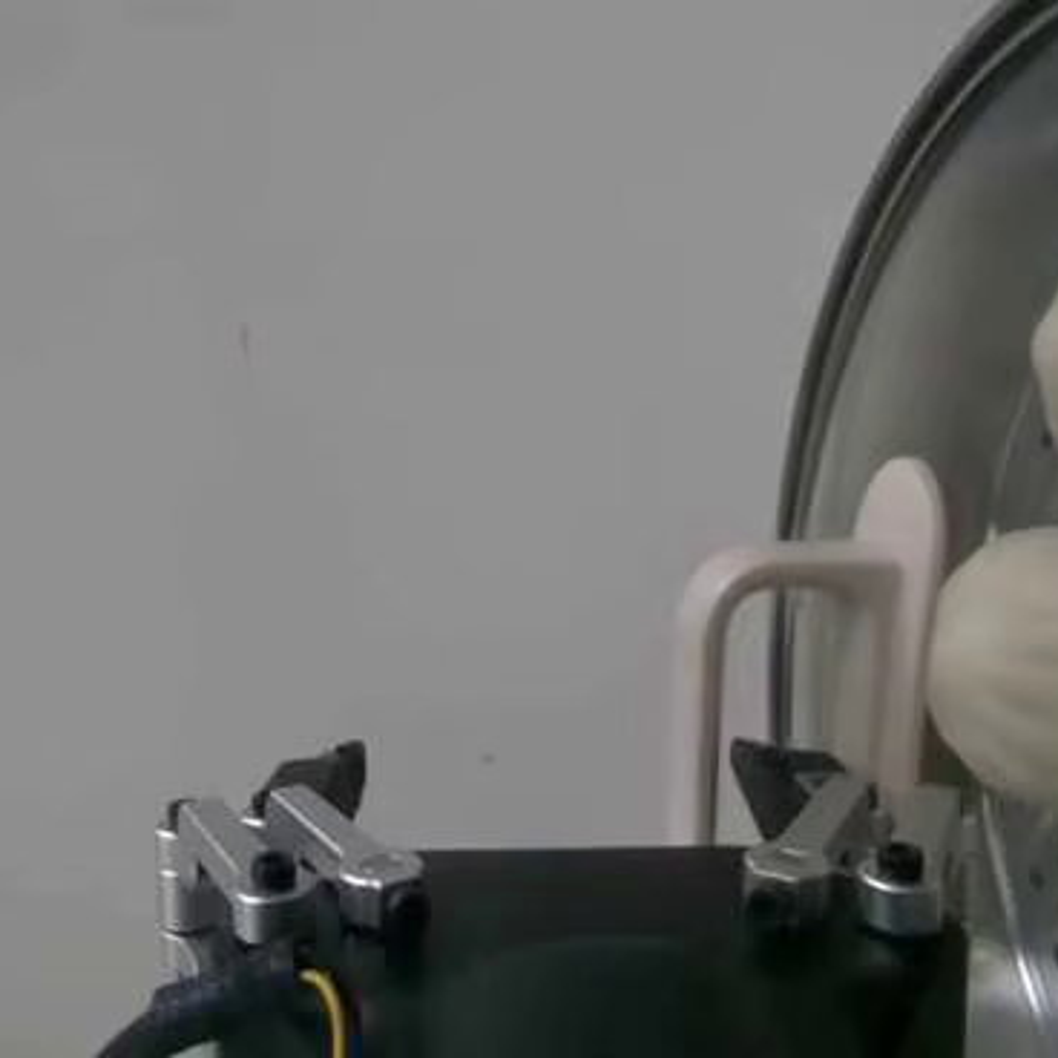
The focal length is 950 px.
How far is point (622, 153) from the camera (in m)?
0.513
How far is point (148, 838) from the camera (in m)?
0.502
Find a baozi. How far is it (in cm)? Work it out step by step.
Pixel: (1047, 671)
Edge pixels: (1052, 527), (1052, 812)
Apparent span = 812 − 527 = 285 px
True span ≈ 7.6 cm
Distance = focal length × true span ÷ apparent span = 950 × 7.6 ÷ 285 = 25.3 cm
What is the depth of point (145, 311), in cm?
50.3
